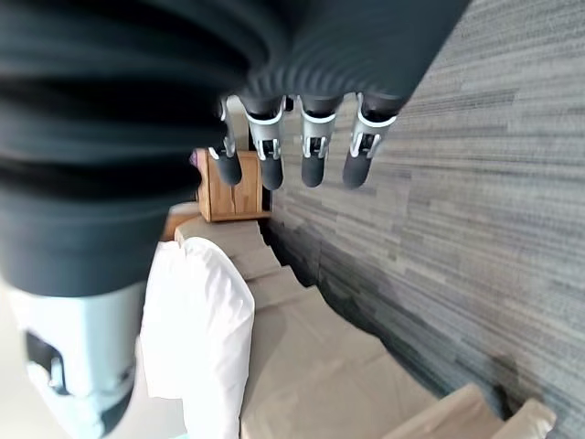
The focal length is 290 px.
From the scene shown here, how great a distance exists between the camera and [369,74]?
0.076 meters

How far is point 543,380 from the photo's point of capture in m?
0.558

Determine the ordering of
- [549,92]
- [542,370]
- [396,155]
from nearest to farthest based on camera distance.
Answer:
[549,92]
[542,370]
[396,155]

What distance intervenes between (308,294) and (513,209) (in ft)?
1.814

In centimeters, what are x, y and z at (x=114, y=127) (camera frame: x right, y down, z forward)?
(-2.9, -1.9, 5.1)

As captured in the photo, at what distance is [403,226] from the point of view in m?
0.803

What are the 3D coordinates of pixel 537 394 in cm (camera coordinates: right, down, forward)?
(51.6, 32.2, 57.0)

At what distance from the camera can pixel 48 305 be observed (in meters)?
0.075

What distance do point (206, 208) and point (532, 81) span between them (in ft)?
3.838

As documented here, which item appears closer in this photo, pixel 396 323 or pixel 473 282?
pixel 473 282

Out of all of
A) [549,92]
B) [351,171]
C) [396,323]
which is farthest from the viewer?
[396,323]

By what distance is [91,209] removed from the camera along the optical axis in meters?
0.058

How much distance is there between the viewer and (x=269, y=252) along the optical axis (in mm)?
1135

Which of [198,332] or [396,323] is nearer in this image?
[198,332]

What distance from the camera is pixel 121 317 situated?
8.5 cm

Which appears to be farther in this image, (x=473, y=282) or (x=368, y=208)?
(x=368, y=208)

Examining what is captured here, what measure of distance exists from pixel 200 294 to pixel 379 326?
581 mm

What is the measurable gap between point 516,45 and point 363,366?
70.5cm

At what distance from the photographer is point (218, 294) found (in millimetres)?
828

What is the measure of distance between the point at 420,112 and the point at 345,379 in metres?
0.648

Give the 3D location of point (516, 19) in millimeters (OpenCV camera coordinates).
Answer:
(428, -385, 510)

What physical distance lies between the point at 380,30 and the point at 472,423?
0.692 metres

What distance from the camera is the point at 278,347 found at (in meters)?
0.733
